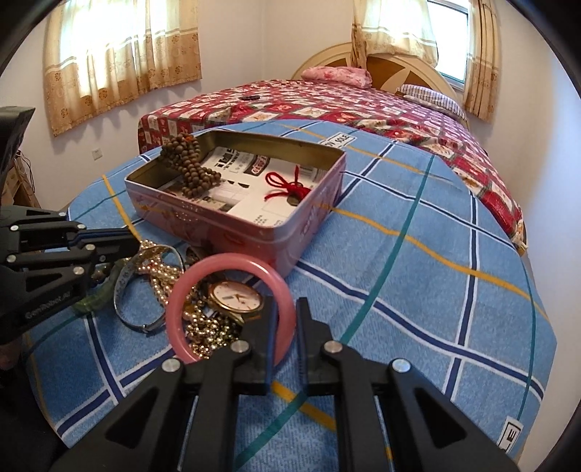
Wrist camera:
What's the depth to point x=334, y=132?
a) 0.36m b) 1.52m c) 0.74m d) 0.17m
a
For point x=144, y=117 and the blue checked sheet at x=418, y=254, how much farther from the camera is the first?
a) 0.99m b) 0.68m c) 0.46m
b
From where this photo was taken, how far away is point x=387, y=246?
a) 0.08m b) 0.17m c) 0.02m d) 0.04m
b
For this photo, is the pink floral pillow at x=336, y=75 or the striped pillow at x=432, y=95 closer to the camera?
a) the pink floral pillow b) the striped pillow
b
